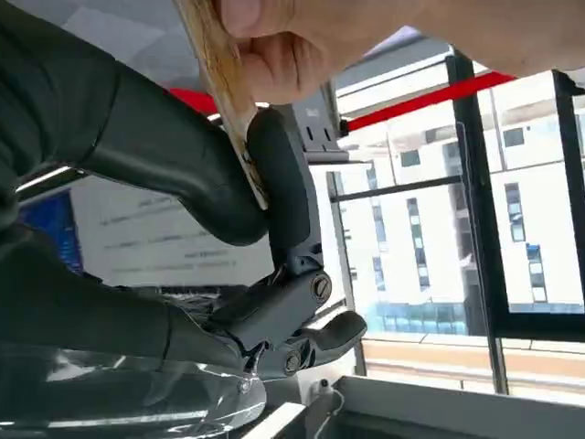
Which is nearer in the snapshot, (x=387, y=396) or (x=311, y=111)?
(x=311, y=111)

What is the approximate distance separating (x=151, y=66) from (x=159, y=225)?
1.833 m

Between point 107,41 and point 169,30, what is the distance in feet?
1.213

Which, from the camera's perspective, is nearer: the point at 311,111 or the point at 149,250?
the point at 311,111

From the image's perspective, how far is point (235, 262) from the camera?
11.693 ft

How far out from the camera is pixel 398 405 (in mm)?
3462

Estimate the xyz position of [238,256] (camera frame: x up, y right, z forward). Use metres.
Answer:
(-0.330, -0.484, 3.536)

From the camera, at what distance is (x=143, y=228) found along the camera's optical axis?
429.4 centimetres

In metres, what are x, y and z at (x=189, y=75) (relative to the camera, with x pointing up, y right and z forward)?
(1.105, -0.788, 3.035)

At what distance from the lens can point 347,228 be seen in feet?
13.839

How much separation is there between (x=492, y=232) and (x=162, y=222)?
312.1 cm

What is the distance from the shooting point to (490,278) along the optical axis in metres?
3.263

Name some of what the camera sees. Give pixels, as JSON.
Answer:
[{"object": "thin tan wooden card", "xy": [223, 83]}]

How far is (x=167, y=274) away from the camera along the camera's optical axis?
4.147 metres

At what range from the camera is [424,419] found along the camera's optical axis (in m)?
3.328

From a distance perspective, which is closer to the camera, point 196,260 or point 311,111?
point 311,111

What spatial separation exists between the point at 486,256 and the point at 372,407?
1.711m

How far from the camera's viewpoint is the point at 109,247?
4740 millimetres
